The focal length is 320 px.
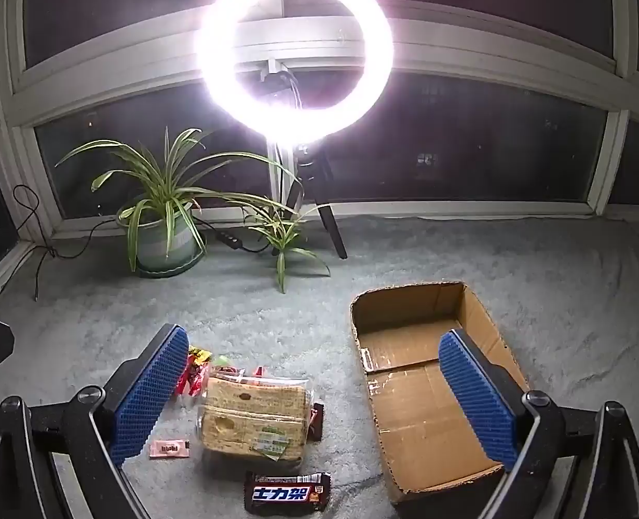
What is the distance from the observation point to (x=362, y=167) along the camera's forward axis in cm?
65.9

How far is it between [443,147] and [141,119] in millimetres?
659

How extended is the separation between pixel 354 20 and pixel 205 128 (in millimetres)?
361

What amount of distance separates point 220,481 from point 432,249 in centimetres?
51.8

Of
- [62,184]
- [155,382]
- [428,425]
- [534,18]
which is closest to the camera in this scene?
[155,382]

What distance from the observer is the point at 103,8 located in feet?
1.261

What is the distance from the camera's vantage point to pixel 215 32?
1.095 ft

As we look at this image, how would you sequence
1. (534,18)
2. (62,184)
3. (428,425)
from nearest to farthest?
(428,425) < (534,18) < (62,184)

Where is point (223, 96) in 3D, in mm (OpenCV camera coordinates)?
(-136, -231, 398)

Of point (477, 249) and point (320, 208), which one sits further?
point (477, 249)

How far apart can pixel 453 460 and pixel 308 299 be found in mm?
318

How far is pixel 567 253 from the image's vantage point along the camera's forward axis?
552mm

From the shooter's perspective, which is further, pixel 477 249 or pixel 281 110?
pixel 477 249

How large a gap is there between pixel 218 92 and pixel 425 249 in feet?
1.493

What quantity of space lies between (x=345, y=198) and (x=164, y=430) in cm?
57.5

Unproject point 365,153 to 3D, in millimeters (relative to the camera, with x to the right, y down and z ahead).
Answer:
(97, -220, 640)

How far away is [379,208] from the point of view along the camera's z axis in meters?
0.693

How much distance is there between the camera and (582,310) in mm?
420

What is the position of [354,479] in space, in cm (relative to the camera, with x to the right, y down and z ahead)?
(3.7, 22.7, 27.1)

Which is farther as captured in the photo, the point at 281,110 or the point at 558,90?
the point at 558,90

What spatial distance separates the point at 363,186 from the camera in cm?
68.5

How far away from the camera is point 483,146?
0.620 m

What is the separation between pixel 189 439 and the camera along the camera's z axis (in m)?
0.304
